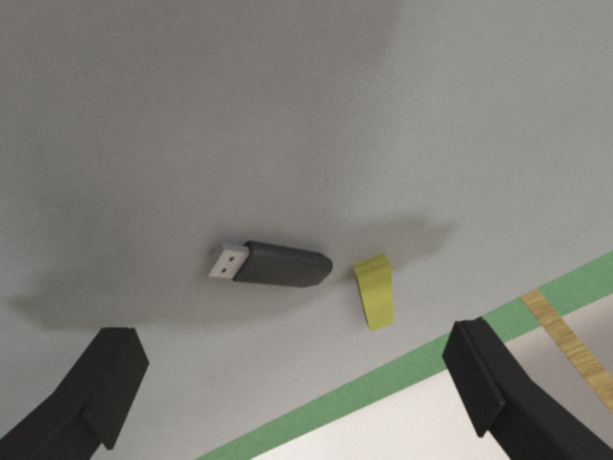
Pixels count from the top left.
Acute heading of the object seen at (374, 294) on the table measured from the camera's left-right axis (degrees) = 76
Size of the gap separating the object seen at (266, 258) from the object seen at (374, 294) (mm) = 16
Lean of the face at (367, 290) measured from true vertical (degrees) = 90
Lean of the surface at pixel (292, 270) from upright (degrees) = 89
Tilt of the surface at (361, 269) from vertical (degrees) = 0
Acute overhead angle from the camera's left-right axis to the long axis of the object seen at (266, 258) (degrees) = 33
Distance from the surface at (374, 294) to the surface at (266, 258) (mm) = 68
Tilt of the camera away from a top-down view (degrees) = 52
